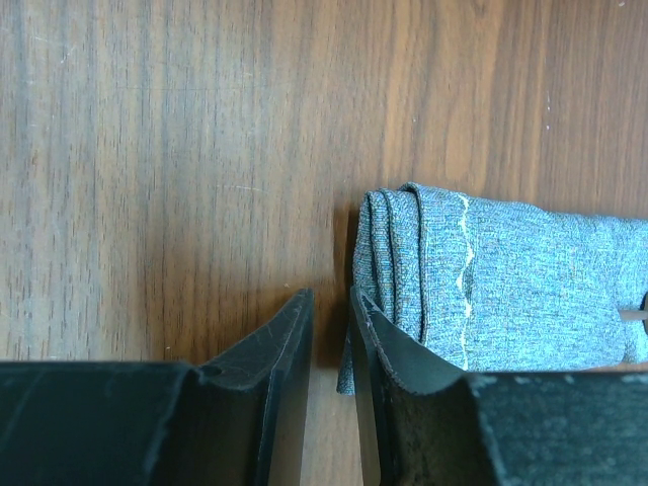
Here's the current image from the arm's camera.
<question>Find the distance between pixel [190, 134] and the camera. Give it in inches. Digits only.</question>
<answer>5.2</answer>
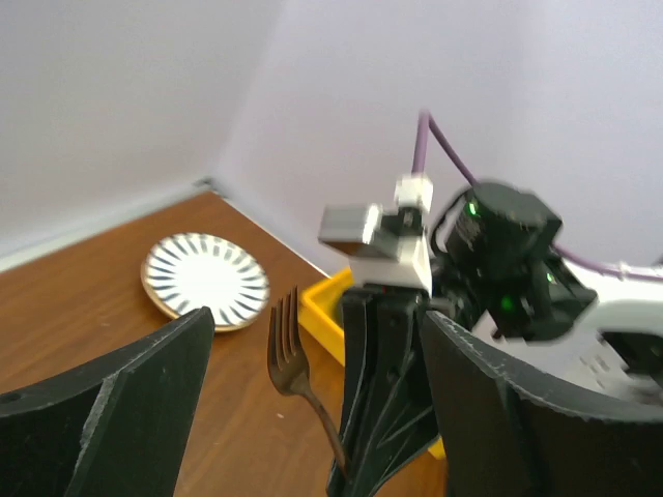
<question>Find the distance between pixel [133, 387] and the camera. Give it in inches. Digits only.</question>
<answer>3.6</answer>
